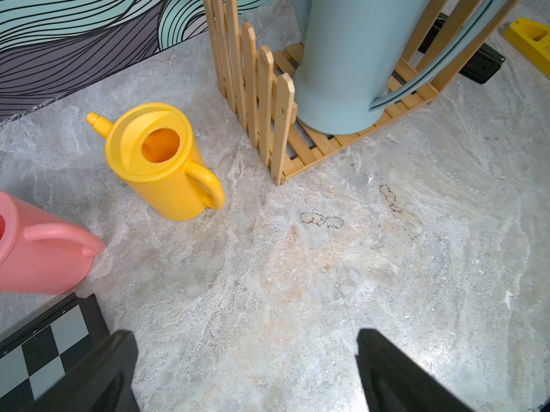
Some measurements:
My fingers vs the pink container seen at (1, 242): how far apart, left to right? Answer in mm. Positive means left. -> +229
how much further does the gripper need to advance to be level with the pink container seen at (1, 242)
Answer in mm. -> 118
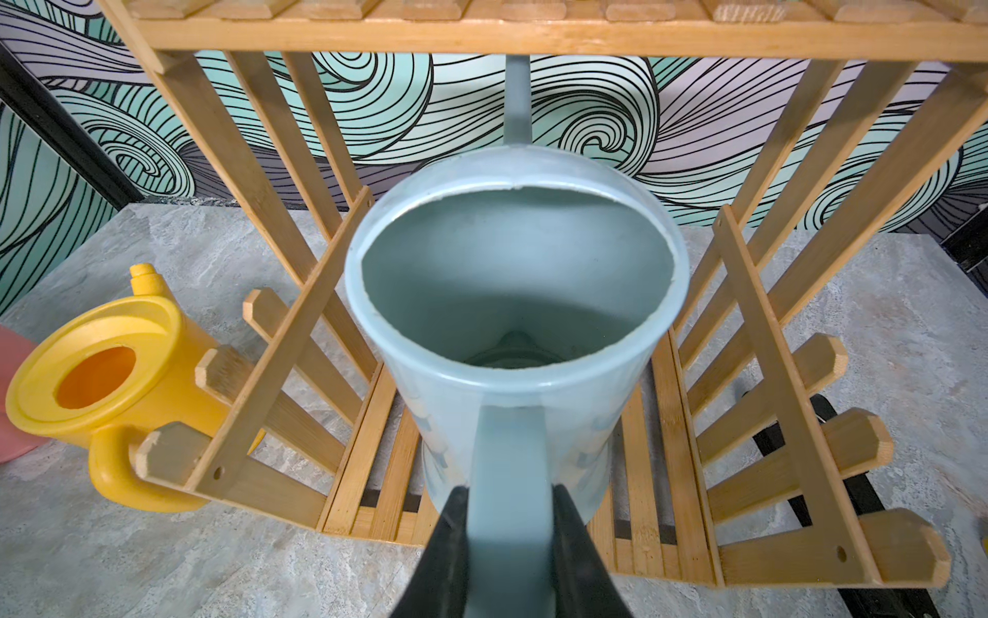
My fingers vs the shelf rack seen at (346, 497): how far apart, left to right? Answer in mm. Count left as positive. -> +121
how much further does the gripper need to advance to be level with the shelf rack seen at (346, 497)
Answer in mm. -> 112
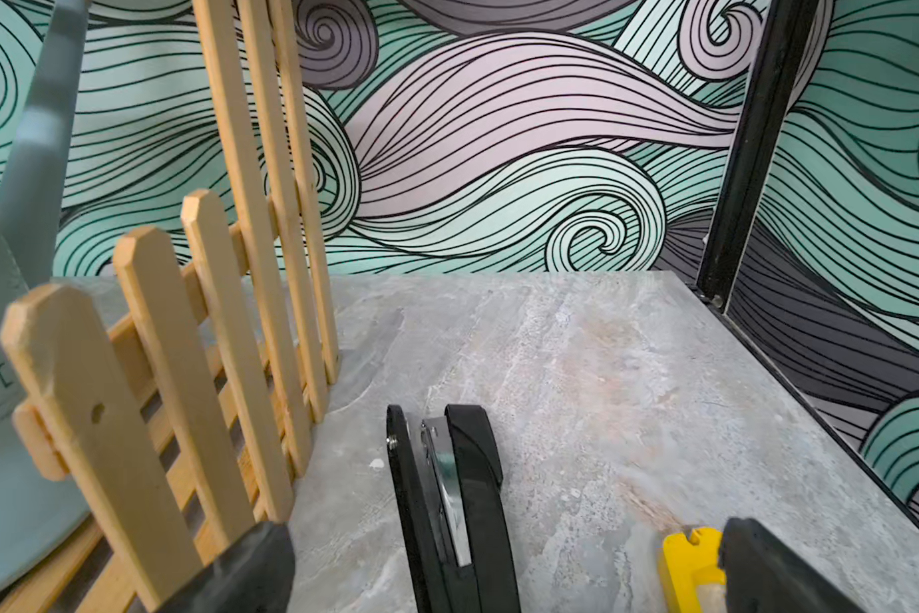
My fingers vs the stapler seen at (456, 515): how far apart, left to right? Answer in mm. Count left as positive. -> +21
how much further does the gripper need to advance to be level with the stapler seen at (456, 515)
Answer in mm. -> 88
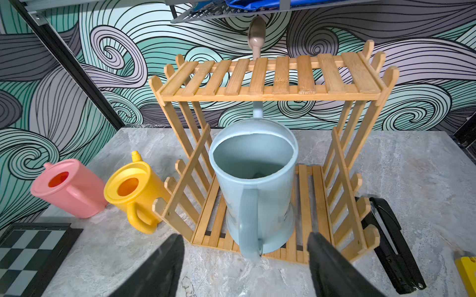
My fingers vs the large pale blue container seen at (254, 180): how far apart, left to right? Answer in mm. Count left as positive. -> -14
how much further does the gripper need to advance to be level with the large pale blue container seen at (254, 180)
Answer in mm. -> 96
